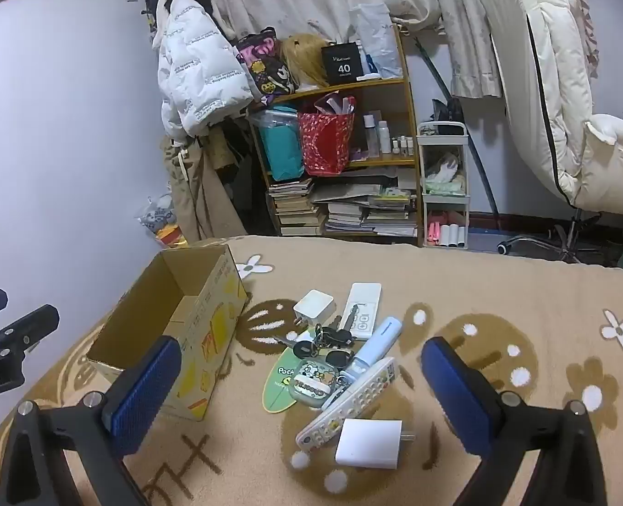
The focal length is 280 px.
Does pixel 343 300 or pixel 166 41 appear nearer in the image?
pixel 343 300

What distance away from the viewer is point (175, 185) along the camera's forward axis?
3.958 ft

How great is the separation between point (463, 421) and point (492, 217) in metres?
1.434

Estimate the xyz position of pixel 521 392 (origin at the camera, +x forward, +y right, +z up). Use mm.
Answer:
(230, 245, -158)

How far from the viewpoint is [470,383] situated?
7.1cm

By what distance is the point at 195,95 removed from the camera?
0.783 metres

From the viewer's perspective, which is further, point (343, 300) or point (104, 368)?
point (343, 300)

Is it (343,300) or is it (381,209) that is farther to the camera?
(381,209)

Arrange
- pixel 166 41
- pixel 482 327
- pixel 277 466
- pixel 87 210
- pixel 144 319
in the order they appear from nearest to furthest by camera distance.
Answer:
pixel 277 466
pixel 482 327
pixel 144 319
pixel 166 41
pixel 87 210

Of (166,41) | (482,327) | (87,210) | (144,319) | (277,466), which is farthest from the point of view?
(87,210)

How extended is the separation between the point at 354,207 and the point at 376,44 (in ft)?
2.274

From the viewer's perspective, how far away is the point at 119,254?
1176 mm

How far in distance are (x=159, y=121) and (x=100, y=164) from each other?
42.6 cm

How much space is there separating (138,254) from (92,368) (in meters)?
1.027

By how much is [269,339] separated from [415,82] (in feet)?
3.937

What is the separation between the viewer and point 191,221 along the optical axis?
125.2cm

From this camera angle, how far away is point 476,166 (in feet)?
3.670

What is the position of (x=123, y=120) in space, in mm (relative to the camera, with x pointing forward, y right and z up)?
(1086, -943, 677)

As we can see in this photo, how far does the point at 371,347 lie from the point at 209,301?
8.46 inches

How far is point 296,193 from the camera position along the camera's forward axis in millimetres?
1224

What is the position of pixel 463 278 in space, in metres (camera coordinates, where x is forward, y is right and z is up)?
(0.422, 0.253, -0.041)

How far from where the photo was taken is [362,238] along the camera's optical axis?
1.288 metres

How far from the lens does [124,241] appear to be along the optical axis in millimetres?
1194
